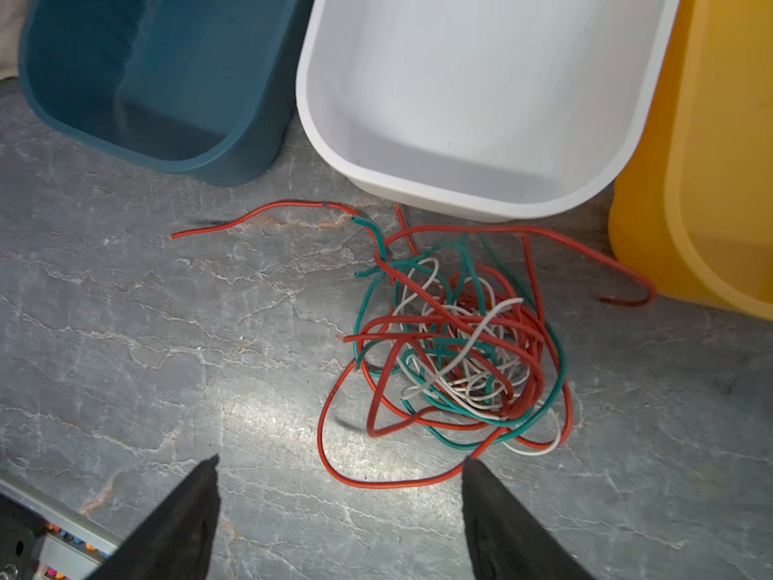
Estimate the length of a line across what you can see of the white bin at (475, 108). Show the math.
True size ~ 15.7 cm
Opposite edges: (299, 110), (647, 110)
Apparent size = 647 - 299 = 348 px
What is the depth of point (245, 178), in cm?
23.1
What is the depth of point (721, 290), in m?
0.138
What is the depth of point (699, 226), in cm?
19.6
